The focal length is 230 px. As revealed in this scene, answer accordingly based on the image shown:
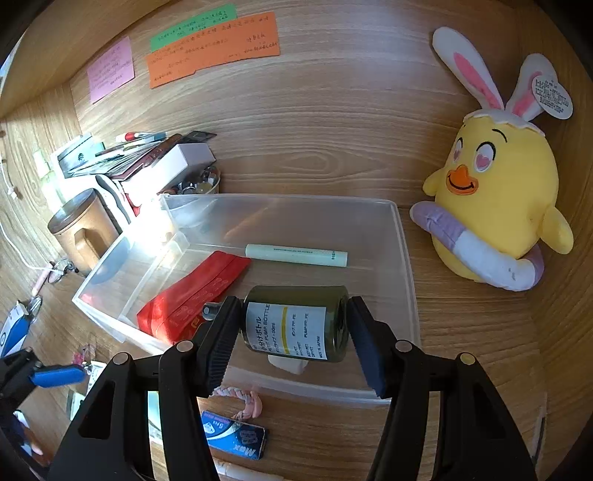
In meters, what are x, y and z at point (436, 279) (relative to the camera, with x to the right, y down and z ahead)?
(0.153, 0.036, 0.206)

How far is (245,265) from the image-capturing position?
237mm

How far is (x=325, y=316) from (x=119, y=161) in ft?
0.982

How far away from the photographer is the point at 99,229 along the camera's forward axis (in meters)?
0.218

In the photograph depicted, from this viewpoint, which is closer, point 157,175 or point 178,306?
point 178,306

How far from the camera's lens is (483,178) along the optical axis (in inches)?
5.23

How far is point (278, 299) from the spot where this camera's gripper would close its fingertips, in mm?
24

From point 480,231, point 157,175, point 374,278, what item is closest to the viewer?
point 480,231

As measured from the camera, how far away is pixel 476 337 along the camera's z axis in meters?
0.149

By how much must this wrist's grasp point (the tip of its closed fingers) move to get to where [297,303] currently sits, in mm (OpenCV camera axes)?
(1, -9, -24)

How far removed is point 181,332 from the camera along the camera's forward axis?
0.160 metres

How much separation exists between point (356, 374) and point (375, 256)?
4.75 inches

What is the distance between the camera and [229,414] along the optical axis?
135 mm

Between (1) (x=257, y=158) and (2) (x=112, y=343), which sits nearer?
(2) (x=112, y=343)

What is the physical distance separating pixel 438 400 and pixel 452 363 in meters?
0.106

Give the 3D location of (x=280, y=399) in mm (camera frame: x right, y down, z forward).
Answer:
(-8, 115, 143)

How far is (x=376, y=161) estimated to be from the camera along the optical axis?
0.270m

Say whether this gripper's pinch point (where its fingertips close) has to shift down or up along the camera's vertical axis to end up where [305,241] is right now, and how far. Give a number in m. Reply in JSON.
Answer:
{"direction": "up", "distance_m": 0.041}

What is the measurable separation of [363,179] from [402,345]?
10.24 inches

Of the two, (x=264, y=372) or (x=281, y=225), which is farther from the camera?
(x=281, y=225)

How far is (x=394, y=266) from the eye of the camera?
0.157 m

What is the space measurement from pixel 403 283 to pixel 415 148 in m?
0.207

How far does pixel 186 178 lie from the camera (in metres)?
0.282

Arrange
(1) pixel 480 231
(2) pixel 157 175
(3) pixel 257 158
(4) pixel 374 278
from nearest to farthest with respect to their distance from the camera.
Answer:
(1) pixel 480 231 → (4) pixel 374 278 → (2) pixel 157 175 → (3) pixel 257 158

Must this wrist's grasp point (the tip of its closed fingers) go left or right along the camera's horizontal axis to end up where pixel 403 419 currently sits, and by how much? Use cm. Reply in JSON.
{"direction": "right", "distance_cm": 3.0}

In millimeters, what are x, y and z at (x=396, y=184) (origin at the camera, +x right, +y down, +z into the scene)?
(145, -85, 285)

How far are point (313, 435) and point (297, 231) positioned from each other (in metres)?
0.186
